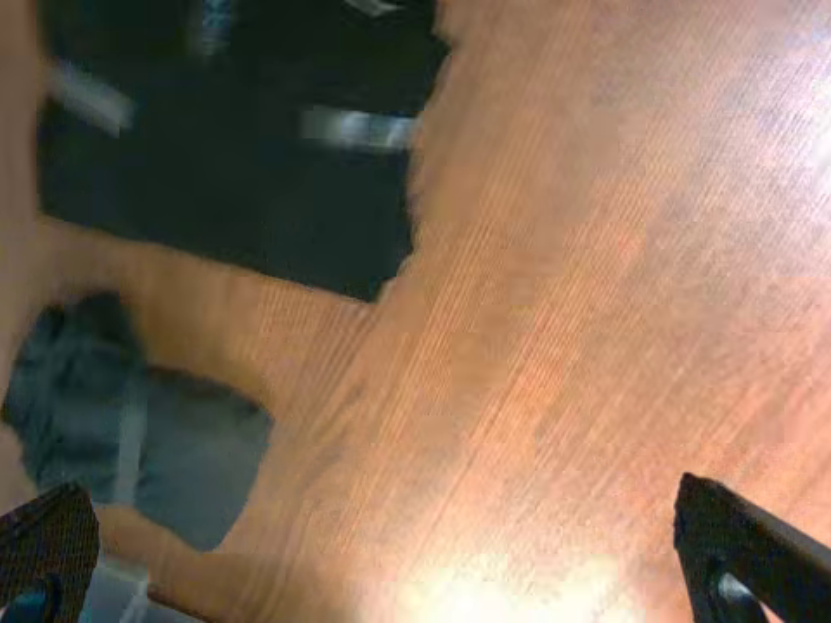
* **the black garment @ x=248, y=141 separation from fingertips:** 19 cm
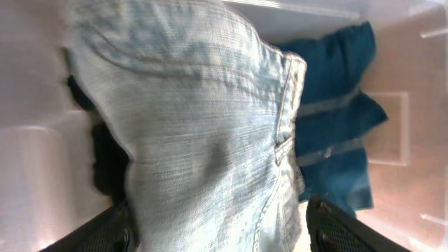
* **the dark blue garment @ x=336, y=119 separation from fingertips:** 21 cm
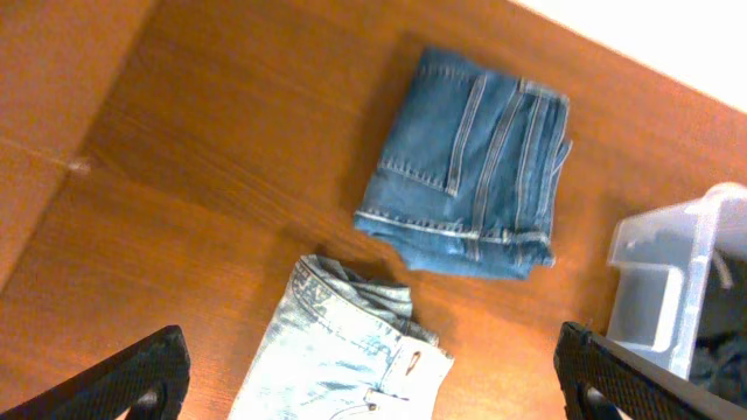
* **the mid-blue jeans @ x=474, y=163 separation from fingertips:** 36 cm
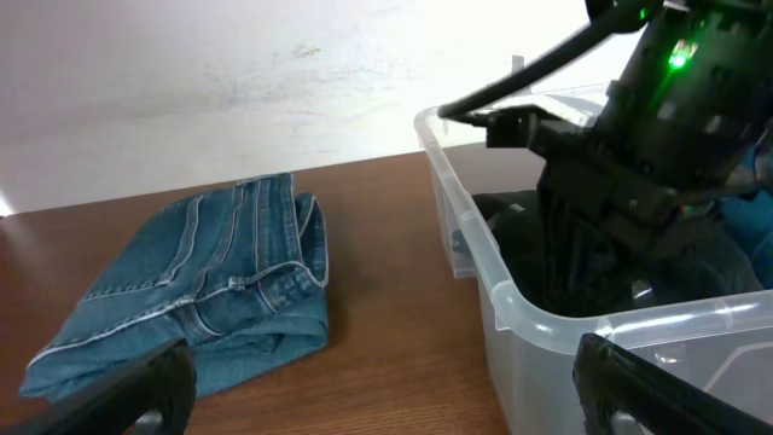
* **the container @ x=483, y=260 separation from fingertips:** 10 cm
